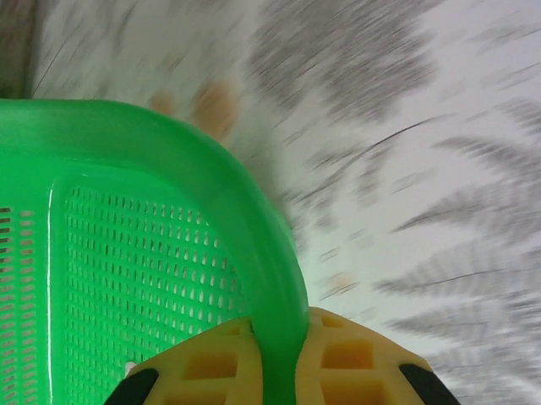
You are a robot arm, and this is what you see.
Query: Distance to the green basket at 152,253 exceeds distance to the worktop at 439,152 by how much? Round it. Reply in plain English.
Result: by 3 centimetres
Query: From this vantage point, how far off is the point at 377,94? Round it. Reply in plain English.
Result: Estimated at 15 centimetres.
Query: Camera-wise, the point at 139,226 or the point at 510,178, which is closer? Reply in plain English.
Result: The point at 510,178 is in front.
